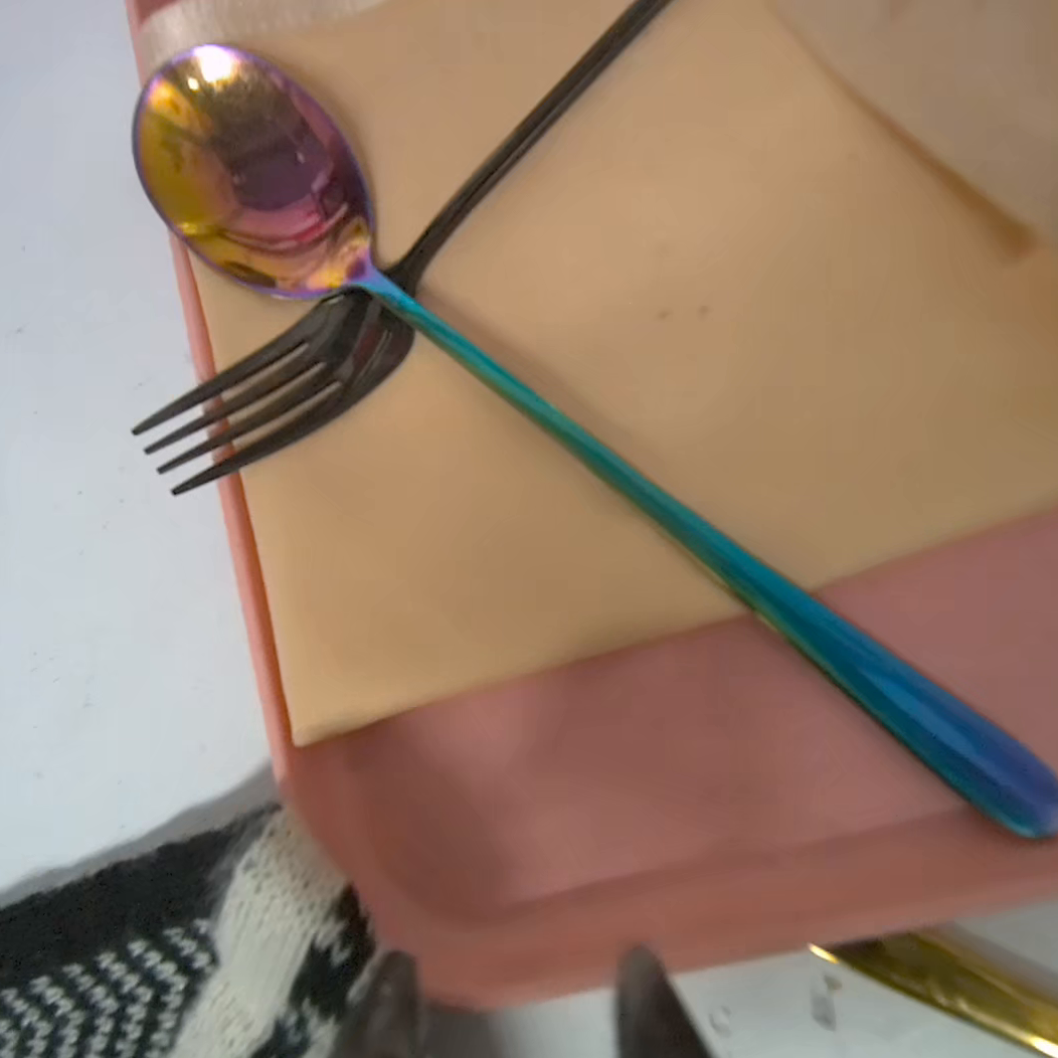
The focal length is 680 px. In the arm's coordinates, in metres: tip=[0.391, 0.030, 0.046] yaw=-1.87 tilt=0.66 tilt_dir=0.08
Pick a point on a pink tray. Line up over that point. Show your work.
Pink tray: at (688, 868)
Spot straight below the gripper: (554, 919)
Gap right in the picture ~ 0.024 m
Gap up in the picture ~ 0.010 m
Picture right, in the arm's axes = (cos(yaw), sin(yaw)) = (cos(-1.87), sin(-1.87)) = (-0.295, -0.956)
Picture up, in the arm's axes = (-sin(yaw), cos(yaw)) = (0.956, -0.295)
Move = gap right * picture right + gap up * picture up = 0.024 * (-0.295, -0.956) + 0.010 * (0.956, -0.295) = (0.002, -0.026) m
New position = tip + move = (0.391, 0.030) + (0.002, -0.026) = (0.393, 0.004) m
Length of the move = sqrt(0.002**2 + (-0.026)**2) = 0.026 m
Lined up before moving (within 0.02 m)? 0.026 >= 0.02, so no
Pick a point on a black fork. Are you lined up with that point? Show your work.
Black fork: at (271, 398)
Spot straight below the gripper: (554, 919)
Gap right in the picture ~ -0.059 m
Gap up in the picture ~ 0.098 m
Picture right, in the arm's axes = (cos(yaw), sin(yaw)) = (cos(-1.87), sin(-1.87)) = (-0.295, -0.956)
Picture up, in the arm's axes = (-sin(yaw), cos(yaw)) = (0.956, -0.295)
Move = gap right * picture right + gap up * picture up = -0.059 * (-0.295, -0.956) + 0.098 * (0.956, -0.295) = (0.111, 0.027) m
New position = tip + move = (0.391, 0.030) + (0.111, 0.027) = (0.502, 0.057) m
Length of the move = sqrt(0.111**2 + 0.027**2) = 0.114 m
Lined up (within 0.02 m)? 0.114 >= 0.02, so no
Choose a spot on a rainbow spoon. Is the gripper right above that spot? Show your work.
Rainbow spoon: at (258, 177)
Spot straight below the gripper: (554, 919)
Gap right in the picture ~ -0.057 m
Gap up in the picture ~ 0.136 m
Picture right, in the arm's axes = (cos(yaw), sin(yaw)) = (cos(-1.87), sin(-1.87)) = (-0.295, -0.956)
Picture up, in the arm's axes = (-sin(yaw), cos(yaw)) = (0.956, -0.295)
Move = gap right * picture right + gap up * picture up = -0.057 * (-0.295, -0.956) + 0.136 * (0.956, -0.295) = (0.147, 0.014) m
New position = tip + move = (0.391, 0.030) + (0.147, 0.014) = (0.538, 0.044) m
Length of the move = sqrt(0.147**2 + 0.014**2) = 0.148 m
Lined up (within 0.02 m)? 0.148 >= 0.02, so no
